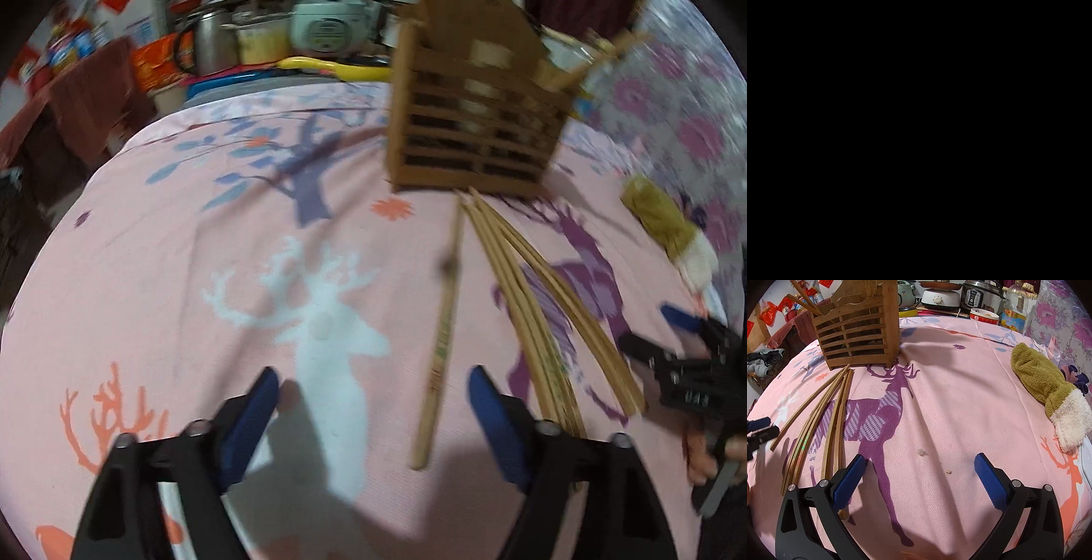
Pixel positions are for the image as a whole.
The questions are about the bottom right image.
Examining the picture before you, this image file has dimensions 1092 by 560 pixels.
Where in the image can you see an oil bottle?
(1014,310)

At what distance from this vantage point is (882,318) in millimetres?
137

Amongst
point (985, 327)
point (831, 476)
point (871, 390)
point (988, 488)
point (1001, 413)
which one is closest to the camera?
point (988, 488)

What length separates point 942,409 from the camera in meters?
0.138

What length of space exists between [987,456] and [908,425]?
8.1 cm

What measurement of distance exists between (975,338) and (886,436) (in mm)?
318

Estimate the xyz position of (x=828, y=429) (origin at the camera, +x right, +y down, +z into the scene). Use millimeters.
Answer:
(-104, 14, 124)

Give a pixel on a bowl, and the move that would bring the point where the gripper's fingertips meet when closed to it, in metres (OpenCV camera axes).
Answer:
(984, 316), offset (0.233, -0.405, 0.205)

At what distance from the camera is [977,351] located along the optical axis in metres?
0.225

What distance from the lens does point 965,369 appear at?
185 millimetres

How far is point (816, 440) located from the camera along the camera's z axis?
120mm

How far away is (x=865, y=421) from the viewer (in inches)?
5.25

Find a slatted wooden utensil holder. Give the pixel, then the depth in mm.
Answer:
[856,331], 152 mm

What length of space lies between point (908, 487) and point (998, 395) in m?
0.152

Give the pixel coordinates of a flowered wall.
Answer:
(1066, 323)

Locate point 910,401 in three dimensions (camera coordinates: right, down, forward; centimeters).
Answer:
(-1.0, -1.8, 14.2)

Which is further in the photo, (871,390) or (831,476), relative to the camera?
(871,390)

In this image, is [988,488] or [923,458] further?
[923,458]

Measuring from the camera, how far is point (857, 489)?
0.093 metres

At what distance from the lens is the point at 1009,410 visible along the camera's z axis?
0.138m

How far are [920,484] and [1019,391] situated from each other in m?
0.188
